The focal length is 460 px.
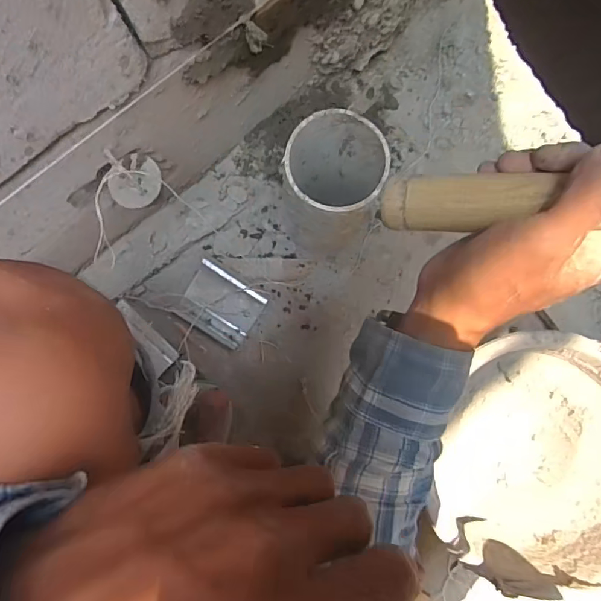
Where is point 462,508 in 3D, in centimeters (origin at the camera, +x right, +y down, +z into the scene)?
(16.6, 21.3, 46.7)

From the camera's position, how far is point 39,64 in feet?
0.76

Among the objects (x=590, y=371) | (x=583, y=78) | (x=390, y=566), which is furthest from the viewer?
(x=583, y=78)

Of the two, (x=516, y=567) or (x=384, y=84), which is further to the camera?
(x=384, y=84)

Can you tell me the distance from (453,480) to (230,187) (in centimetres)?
39.9

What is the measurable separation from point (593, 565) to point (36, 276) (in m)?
0.53

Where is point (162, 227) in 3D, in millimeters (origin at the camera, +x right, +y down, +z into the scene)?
(-158, -83, 518)

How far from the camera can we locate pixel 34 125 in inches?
10.50

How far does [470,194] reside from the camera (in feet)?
0.81

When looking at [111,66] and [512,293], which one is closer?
[512,293]

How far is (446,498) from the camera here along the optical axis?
0.46m

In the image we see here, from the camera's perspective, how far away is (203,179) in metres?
0.52

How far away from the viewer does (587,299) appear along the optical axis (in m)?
0.57

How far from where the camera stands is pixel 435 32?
530mm

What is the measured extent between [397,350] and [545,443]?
12.45 inches

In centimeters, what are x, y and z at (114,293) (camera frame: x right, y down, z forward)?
(-21.8, -0.8, 53.4)

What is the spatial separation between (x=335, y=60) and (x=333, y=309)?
27.7 centimetres

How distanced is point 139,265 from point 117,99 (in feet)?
0.84

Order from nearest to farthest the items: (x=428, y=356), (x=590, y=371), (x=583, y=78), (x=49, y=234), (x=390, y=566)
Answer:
(x=390, y=566) → (x=428, y=356) → (x=49, y=234) → (x=590, y=371) → (x=583, y=78)

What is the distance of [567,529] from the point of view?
467mm

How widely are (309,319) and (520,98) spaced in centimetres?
38.1

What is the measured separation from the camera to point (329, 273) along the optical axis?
1.879ft
